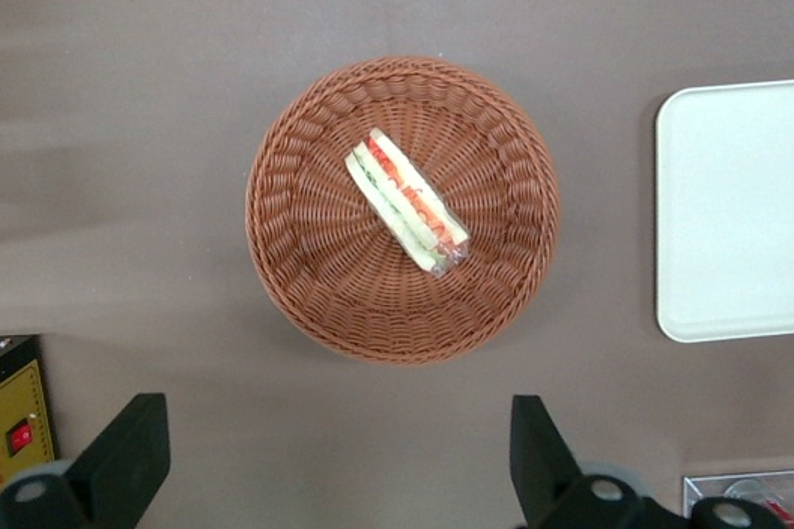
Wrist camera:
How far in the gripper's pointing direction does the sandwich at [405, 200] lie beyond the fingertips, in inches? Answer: About 13.4 inches.
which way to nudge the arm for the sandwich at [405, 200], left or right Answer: Right.
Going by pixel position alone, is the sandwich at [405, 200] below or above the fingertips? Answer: Above.
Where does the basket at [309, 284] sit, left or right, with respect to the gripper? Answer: Left.
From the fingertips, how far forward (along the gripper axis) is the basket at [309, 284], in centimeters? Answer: About 41.6 centimeters.
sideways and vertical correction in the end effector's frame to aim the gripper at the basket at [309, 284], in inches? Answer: Left 2.5 inches; down 3.4 inches.
